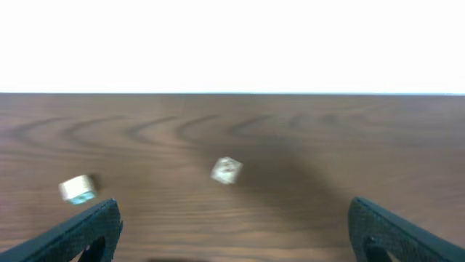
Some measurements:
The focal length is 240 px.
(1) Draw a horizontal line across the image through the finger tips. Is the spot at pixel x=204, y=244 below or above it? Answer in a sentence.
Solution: In the image, the spot at pixel x=204, y=244 is below the finger tips.
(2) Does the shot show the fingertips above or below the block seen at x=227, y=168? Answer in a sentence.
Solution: In the shot, the fingertips are below the block seen at x=227, y=168.
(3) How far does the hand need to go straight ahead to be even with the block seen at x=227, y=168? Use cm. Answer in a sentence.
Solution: The forward offset of the block seen at x=227, y=168 from the gripper's fingertips along the gripper's pointing direction is 26.9cm.
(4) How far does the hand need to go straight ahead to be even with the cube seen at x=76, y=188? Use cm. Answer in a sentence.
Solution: To be level with the cube seen at x=76, y=188, the gripper must still advance 21.2cm.
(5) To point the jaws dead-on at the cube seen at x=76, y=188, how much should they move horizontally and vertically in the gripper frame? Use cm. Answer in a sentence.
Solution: The alignment correction needed for the cube seen at x=76, y=188 in the gripper's own frame is 23.4cm to the left and 15.7cm down.
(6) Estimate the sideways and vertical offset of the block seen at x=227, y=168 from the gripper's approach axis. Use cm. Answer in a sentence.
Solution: The alignment correction needed for the block seen at x=227, y=168 in the tool frame is 0.7cm to the left and 15.7cm down.
